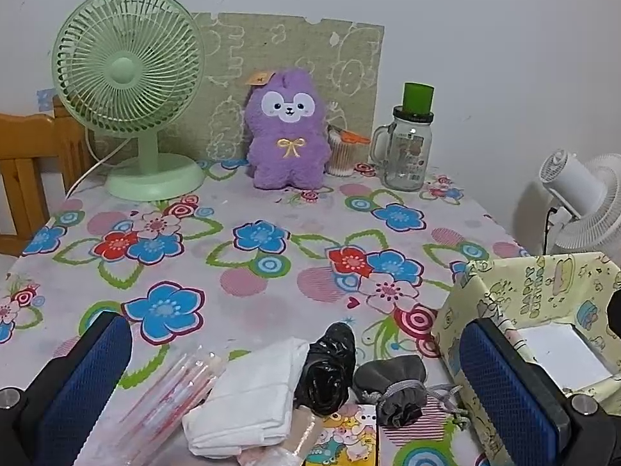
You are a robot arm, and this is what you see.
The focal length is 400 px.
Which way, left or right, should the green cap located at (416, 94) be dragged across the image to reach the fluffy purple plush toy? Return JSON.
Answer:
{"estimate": "left"}
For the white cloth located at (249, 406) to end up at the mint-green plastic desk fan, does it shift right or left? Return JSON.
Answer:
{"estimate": "left"}
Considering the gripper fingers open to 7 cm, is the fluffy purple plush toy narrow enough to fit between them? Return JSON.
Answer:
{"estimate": false}
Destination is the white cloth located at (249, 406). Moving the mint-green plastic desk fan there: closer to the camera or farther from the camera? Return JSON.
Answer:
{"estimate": "closer"}
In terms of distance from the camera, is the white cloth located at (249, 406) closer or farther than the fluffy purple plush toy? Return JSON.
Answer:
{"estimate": "closer"}
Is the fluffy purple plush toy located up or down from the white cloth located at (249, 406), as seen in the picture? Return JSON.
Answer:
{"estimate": "up"}
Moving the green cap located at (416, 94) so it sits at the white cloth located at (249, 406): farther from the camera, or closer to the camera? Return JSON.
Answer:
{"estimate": "closer"}
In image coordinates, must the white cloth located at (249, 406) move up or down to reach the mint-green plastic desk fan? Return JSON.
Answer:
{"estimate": "up"}
